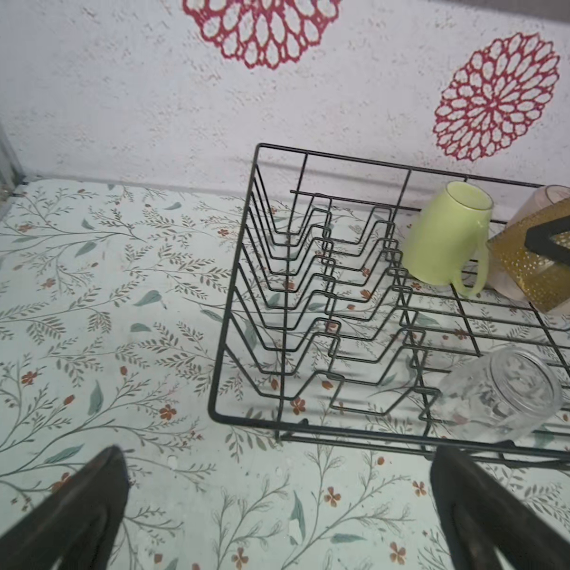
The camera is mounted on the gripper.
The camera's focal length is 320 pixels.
Imagine looking back at the camera from the far side of the scene. Would the pale yellow-green mug be on your right or left compared to the amber tumbler?
Right
If a box is put right beside the pale yellow-green mug on its left-hand side in the picture, is it horizontally closer to the amber tumbler than the pale yellow-green mug is?
No
Assuming they are the same real size, which would fill more of this camera's frame, the pale yellow-green mug or the amber tumbler?
The amber tumbler
